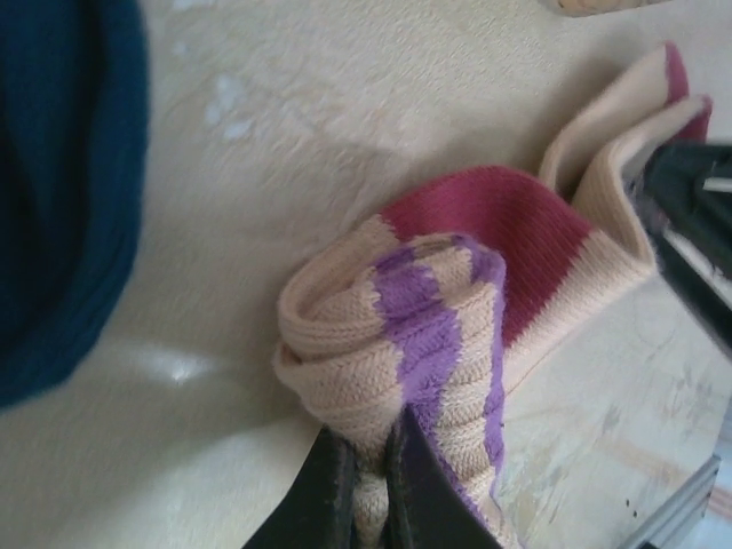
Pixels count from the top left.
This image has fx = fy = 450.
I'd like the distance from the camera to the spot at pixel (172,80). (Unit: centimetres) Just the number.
7.2
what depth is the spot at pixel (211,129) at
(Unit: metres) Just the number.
0.078
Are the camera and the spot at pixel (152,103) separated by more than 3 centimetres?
Yep.
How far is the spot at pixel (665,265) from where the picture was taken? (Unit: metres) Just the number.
0.152
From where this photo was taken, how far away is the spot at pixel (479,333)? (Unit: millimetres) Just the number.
85
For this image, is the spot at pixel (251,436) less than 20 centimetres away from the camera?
Yep.
